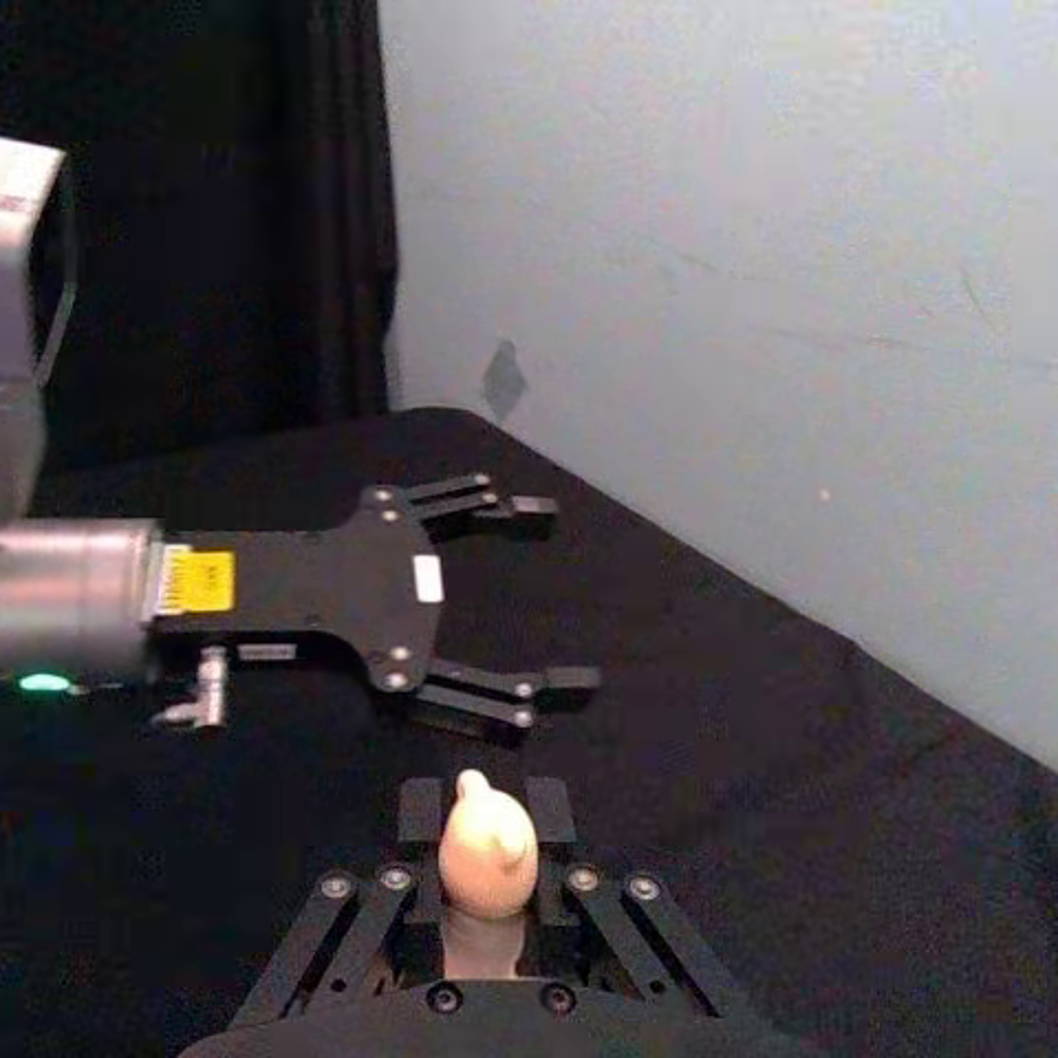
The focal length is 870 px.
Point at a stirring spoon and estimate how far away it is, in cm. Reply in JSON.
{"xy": [488, 849], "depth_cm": 13.6}
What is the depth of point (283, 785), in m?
0.394
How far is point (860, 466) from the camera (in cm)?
46.3
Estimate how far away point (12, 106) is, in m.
0.711
